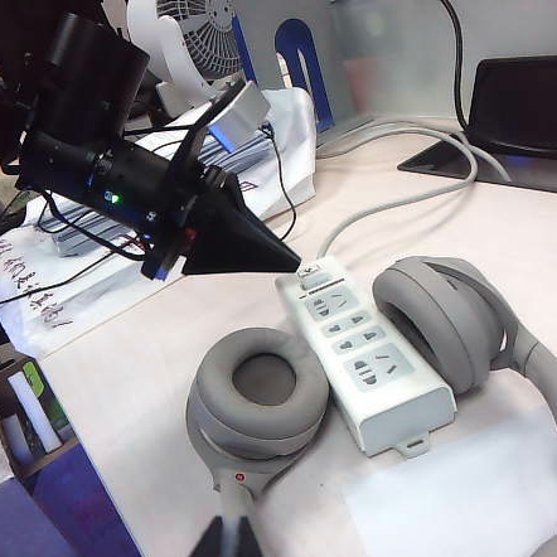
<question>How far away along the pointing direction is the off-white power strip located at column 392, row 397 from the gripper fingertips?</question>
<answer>7.0 in.</answer>
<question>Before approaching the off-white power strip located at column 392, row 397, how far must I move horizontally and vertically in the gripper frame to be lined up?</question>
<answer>2.5 in right / 5.0 in down.</answer>
